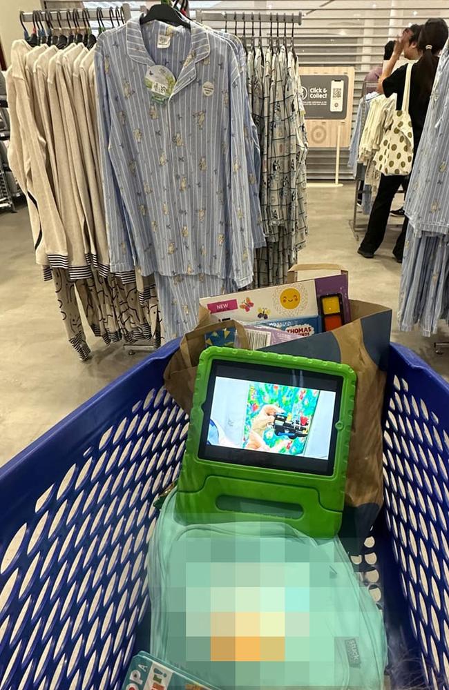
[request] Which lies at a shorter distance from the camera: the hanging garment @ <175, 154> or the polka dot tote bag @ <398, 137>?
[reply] The hanging garment is closer.
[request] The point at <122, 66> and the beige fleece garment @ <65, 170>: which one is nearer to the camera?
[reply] The nearer one is the point at <122, 66>.
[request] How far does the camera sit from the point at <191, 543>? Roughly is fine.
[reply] The point at <191, 543> sits about 4 feet away.
